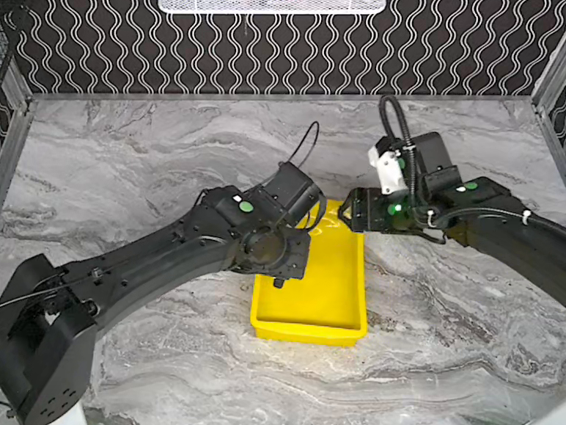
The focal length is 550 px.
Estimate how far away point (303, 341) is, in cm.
87.5
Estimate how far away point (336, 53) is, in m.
1.186
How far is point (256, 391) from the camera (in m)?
0.843
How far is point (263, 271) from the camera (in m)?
0.758
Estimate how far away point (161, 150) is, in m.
1.137
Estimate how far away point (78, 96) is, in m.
1.266
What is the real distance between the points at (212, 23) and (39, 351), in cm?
81.4
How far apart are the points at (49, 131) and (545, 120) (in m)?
1.116
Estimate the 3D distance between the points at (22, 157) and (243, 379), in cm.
64.1
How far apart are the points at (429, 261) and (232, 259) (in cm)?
52.1
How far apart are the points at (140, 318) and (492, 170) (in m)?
0.741
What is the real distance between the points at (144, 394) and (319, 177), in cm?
50.6
